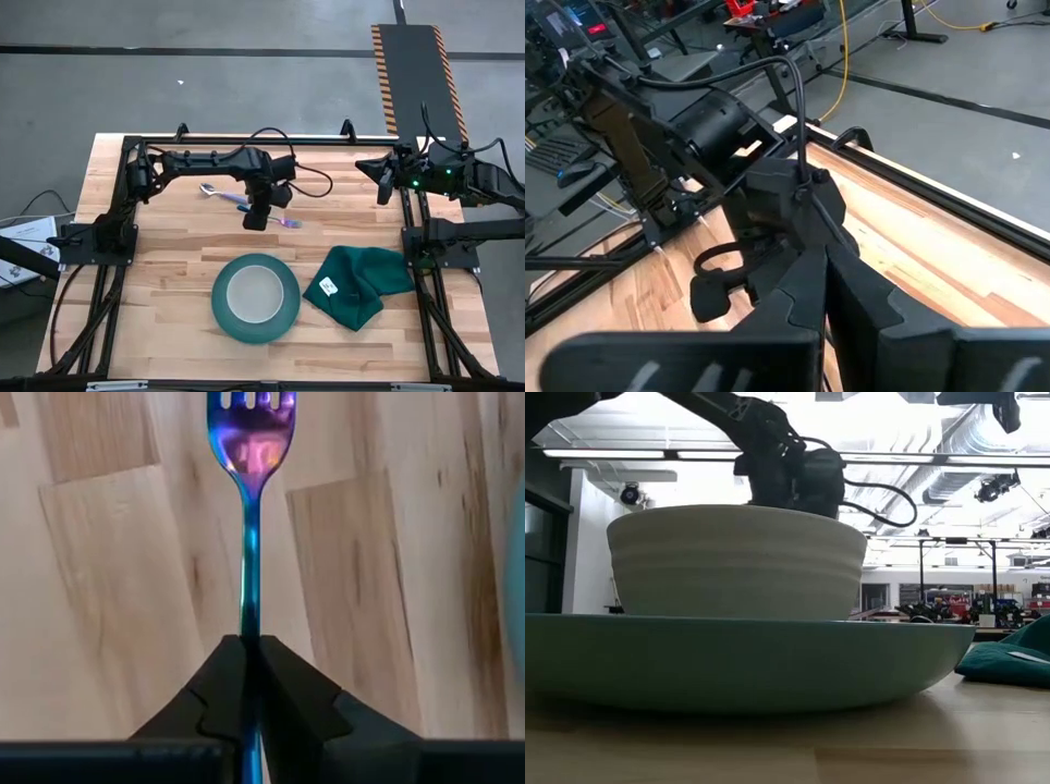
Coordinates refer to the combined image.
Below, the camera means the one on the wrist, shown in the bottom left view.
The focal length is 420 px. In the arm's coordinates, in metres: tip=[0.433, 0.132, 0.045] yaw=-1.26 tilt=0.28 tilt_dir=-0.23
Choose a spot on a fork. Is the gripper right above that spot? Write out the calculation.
Fork: pixel (252, 439)
Spot straight below the gripper: (224, 616)
Offset right in the image ≈ -0.001 m
Offset up in the image ≈ 0.055 m
Image right, in the arm's axes = (cos(yaw), sin(yaw)) = (cos(-1.26), sin(-1.26)) = (0.306, -0.952)
Image up, in the arm's axes = (-sin(yaw), cos(yaw)) = (0.952, 0.306)
Move = offset right × image right + offset up × image up = -0.001 × (0.306, -0.952) + 0.055 × (0.952, 0.306) = (0.052, 0.018) m
Goal = tip + move = (0.433, 0.132) + (0.052, 0.018) = (0.485, 0.150) m
Distance to move = √(0.052² + 0.018²) = 0.055 m
Lined up (within 0.02 m)? 0.055 ≥ 0.02, so no
